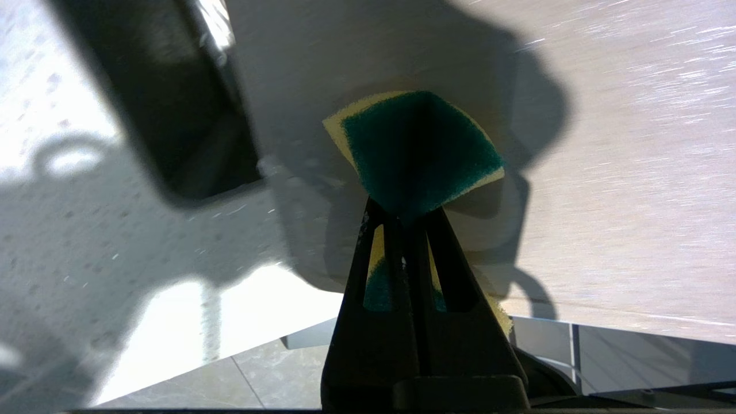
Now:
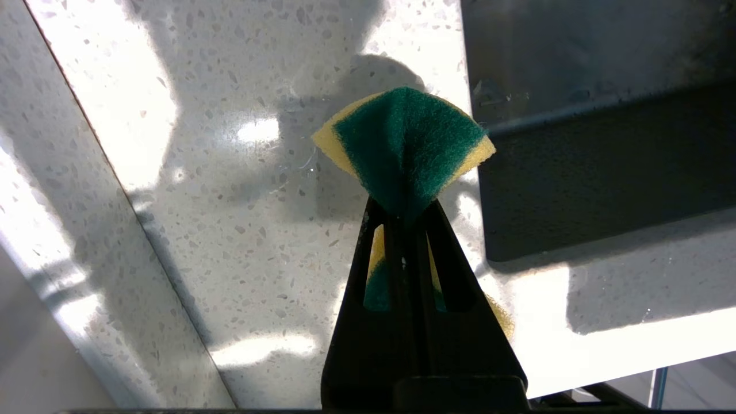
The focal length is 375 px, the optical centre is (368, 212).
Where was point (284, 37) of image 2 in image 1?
out of view
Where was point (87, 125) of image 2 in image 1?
out of view
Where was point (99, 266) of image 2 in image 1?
out of view
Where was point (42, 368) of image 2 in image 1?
out of view
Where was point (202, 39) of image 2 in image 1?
out of view
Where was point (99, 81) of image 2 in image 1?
out of view
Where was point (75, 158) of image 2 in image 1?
out of view
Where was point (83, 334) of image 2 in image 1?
out of view
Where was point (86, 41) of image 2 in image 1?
out of view
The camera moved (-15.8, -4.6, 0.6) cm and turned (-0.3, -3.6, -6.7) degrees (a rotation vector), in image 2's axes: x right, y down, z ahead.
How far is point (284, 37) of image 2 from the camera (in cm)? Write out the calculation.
In image 1: out of view, so can't triangulate
Estimated depth ≈ 15.0 cm
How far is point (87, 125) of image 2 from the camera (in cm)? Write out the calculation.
In image 1: out of view, so can't triangulate
Estimated depth ≈ 15.3 cm
